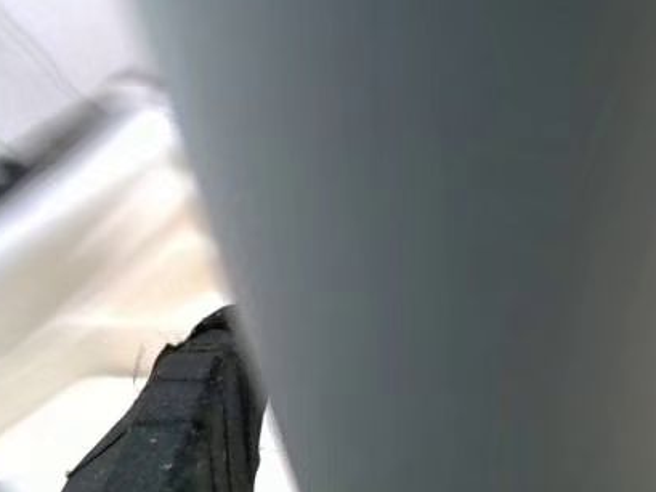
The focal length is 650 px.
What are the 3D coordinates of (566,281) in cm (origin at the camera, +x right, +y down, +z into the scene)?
(1.9, 0.3, 5.0)

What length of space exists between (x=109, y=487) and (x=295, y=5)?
0.155 feet

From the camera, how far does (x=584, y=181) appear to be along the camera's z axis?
0.05 meters

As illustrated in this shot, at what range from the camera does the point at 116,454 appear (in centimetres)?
6.6

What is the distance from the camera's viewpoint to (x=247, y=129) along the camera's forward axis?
0.05 m

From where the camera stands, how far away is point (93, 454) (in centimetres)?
6.7

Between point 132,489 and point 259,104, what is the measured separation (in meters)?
0.04

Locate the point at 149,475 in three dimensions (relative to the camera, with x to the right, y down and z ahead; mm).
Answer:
(-17, 22, 63)

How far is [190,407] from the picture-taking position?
0.07 m

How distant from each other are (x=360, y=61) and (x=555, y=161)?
16 mm

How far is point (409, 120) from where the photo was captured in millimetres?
47

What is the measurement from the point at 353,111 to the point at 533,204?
1.5 cm

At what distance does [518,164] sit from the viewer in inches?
1.85

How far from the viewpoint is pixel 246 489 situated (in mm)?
81

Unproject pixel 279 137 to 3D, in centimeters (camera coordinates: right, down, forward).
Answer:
(-0.4, -0.9, 5.3)

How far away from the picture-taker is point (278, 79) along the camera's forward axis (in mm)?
50

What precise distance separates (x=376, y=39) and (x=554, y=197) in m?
0.02
